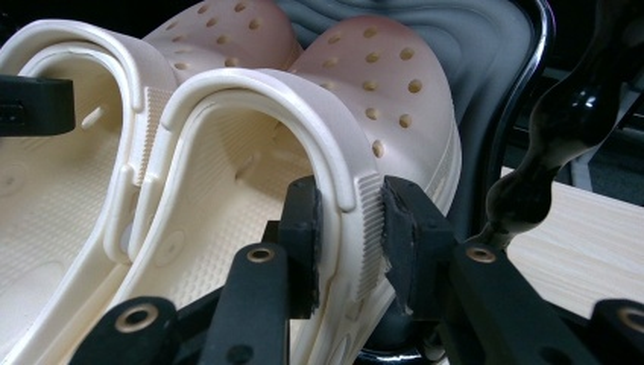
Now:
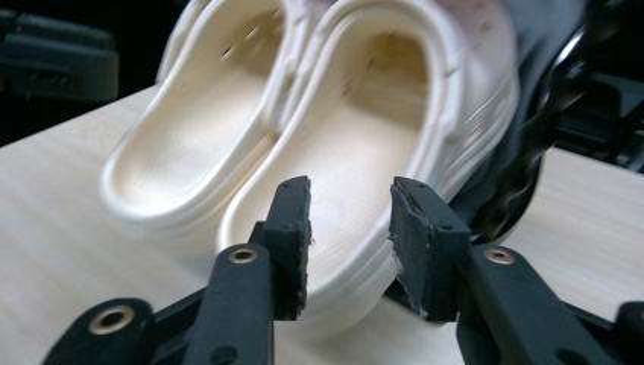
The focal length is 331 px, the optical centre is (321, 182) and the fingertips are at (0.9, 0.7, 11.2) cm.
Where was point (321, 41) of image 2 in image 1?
[170, 140]
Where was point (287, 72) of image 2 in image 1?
[129, 182]
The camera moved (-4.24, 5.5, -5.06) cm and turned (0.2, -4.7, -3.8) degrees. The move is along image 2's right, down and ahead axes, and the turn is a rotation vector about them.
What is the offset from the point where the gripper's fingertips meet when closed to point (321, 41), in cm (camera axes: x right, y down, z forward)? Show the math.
In image 1: (170, 140)
Lens distortion: small
Without the rotation = (170, 140) rotated by (-0.2, 4.7, 3.8) degrees = (205, 134)
Parallax in x = 205 - 321 = -116 px
Pixels from centre = 205 - 321 = -116 px
Depth = (focal length * move right - pixels from centre * move ahead) / parallax = (331 * (-4.24) - (-116) * (-5.06)) / (-116) = (-1403.44 - 586.96) / (-116) = -1990.4 / (-116) = 17.2 cm
Right of the camera = (x - centre x) * depth / focal length = (321 - 321) * 17.2 / 331 = 0.0 cm
Down from the camera = (y - centre y) * depth / focal length = (41 - 182) * 17.2 / 331 = -7.3 cm
From the fingertips = (right, down, depth) - fingertips = (0.0, -7.3, 17.2) - (0.9, 0.7, 11.2) = (-0.9, -8.0, 6.0) cm
Between the fingers? no
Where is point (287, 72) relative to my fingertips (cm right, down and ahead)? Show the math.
In image 1: (129, 182)
Lens distortion: small
Without the rotation = (129, 182) rotated by (-0.2, 4.7, 3.8) degrees = (164, 172)
Parallax in x = 164 - 287 = -123 px
Pixels from centre = 164 - 321 = -157 px
Depth = (focal length * move right - pixels from centre * move ahead) / parallax = (331 * (-4.24) - (-157) * (-5.06)) / (-123) = (-1403.44 - 794.42) / (-123) = -2197.86 / (-123) = 17.9 cm
Right of the camera = (x - centre x) * depth / focal length = (287 - 321) * 17.9 / 331 = -1.8 cm
Down from the camera = (y - centre y) * depth / focal length = (72 - 182) * 17.9 / 331 = -5.9 cm
From the fingertips = (right, down, depth) - fingertips = (-1.8, -5.9, 17.9) - (0.9, 0.7, 11.2) = (-2.7, -6.6, 6.7) cm
Between the fingers? no
